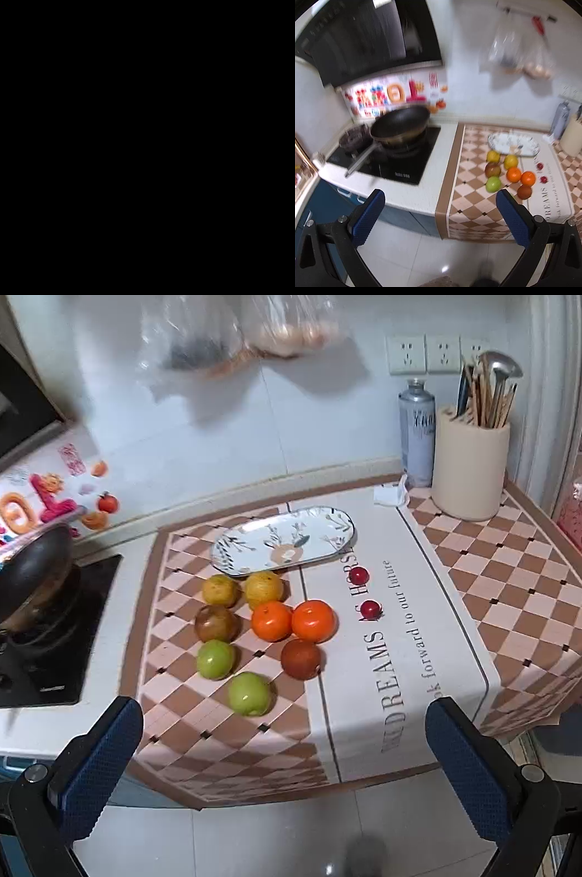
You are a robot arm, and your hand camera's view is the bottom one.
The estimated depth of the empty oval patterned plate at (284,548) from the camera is 65 centimetres.
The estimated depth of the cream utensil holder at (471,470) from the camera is 52 centimetres.
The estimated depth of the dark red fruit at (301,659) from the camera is 44 centimetres.
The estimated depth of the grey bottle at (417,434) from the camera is 61 centimetres.
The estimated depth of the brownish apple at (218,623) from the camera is 51 centimetres.
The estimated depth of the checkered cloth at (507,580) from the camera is 50 centimetres.
